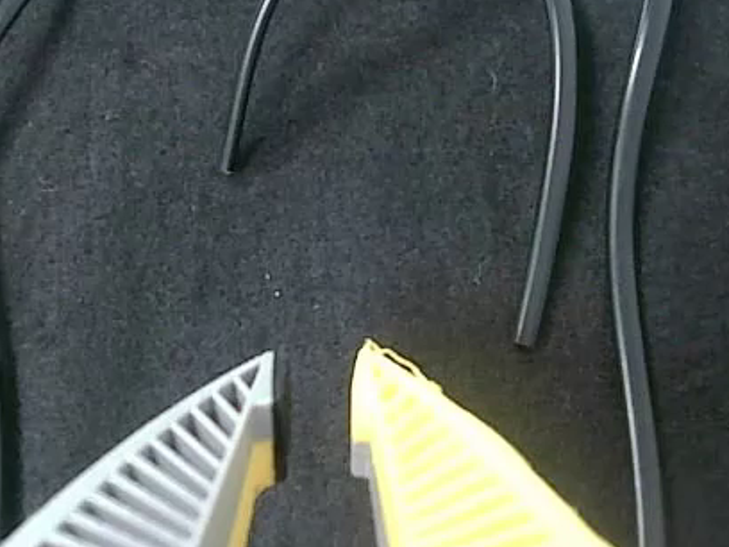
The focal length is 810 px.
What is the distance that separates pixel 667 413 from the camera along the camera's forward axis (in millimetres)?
148

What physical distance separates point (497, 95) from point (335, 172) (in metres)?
0.037

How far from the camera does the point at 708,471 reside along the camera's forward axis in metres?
0.144

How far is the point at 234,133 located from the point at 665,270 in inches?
3.55

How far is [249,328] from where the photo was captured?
16.2 cm

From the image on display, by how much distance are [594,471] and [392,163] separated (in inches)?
2.75

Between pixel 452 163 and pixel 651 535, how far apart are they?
0.077 m

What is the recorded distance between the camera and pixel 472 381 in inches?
6.04

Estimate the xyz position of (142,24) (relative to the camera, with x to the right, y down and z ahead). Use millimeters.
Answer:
(-51, -57, 184)

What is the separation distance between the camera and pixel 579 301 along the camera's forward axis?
15.4 cm

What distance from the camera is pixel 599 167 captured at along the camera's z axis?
16.0cm

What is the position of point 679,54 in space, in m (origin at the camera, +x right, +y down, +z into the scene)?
(0.062, -0.043, 0.164)

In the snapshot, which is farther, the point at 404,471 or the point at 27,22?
the point at 27,22

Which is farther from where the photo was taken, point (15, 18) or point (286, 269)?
point (15, 18)

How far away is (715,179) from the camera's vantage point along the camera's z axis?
0.157 m

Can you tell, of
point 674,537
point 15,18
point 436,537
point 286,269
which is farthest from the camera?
point 15,18

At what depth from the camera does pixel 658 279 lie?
153 mm

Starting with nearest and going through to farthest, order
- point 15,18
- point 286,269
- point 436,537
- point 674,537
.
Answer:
point 436,537 < point 674,537 < point 286,269 < point 15,18

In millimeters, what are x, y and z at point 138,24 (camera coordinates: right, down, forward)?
(-52, -58, 184)

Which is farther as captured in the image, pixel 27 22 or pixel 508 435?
pixel 27 22

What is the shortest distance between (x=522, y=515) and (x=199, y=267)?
0.089m

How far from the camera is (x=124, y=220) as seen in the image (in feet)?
0.564

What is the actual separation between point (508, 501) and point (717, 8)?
11.4 cm
